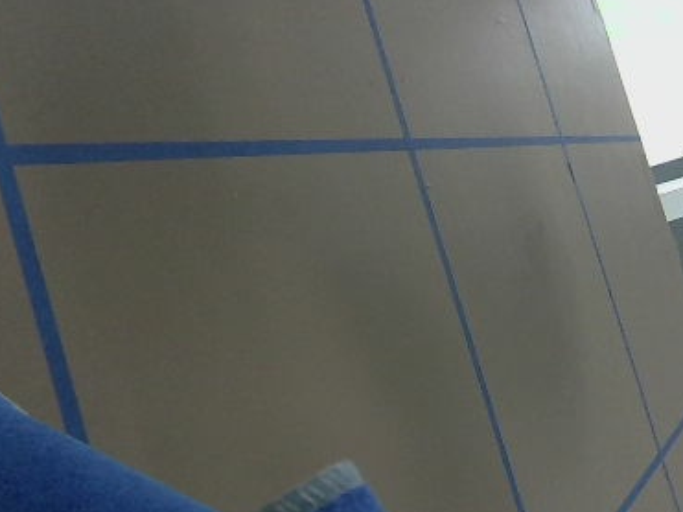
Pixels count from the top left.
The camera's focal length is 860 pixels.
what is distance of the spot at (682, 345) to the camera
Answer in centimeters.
approximately 125.6 centimeters
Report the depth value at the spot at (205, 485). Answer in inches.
approximately 17.0 inches
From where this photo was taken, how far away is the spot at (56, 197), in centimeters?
approximately 40.2 centimeters
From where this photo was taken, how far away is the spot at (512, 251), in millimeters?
approximately 837 millimeters
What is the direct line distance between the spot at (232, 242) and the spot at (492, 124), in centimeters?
approximately 45.8 centimeters
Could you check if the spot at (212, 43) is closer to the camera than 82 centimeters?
yes
